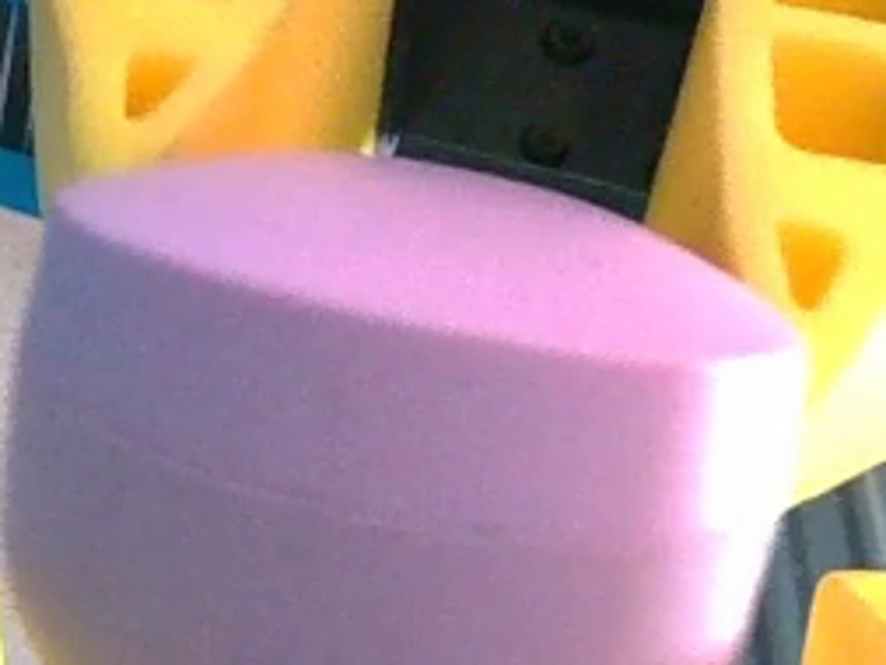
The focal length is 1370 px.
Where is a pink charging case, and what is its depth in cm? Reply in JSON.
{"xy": [400, 456], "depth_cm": 5.2}
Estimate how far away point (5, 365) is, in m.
0.603
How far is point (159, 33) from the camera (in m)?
0.100
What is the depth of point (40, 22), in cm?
10.6
